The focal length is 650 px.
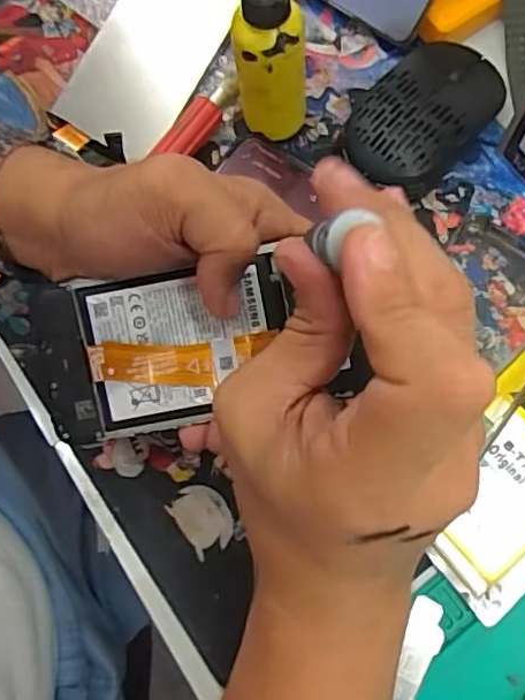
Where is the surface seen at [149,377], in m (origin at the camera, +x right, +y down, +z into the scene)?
(-0.048, 0.011, 0.282)

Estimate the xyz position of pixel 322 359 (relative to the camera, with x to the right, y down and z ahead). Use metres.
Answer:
(0.020, 0.003, 0.206)

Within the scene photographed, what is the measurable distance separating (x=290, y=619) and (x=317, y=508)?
0.071 metres

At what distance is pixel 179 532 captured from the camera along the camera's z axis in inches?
12.75

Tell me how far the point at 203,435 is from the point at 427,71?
23.1cm

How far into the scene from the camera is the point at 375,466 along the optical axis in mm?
154

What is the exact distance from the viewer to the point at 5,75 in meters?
0.400

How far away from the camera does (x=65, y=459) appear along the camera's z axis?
0.336 m

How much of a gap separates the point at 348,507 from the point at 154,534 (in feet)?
0.617

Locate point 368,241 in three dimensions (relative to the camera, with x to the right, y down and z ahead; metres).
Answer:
(0.027, -0.027, 0.159)

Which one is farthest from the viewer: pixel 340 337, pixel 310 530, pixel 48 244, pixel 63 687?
pixel 63 687

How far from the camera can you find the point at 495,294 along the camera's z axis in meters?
0.342

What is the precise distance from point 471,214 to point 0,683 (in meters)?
0.382

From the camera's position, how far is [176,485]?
32.9 cm

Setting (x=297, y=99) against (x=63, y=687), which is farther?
(x=63, y=687)

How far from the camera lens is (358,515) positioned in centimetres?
16.1

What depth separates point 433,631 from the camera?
0.301 metres

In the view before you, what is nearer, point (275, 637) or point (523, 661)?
point (275, 637)

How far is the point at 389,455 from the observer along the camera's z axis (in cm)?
15.1

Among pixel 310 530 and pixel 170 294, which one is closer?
pixel 310 530

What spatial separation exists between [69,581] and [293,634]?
0.337m

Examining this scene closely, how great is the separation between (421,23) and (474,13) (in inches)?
1.30

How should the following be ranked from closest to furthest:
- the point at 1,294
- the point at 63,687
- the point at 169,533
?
the point at 169,533 → the point at 1,294 → the point at 63,687
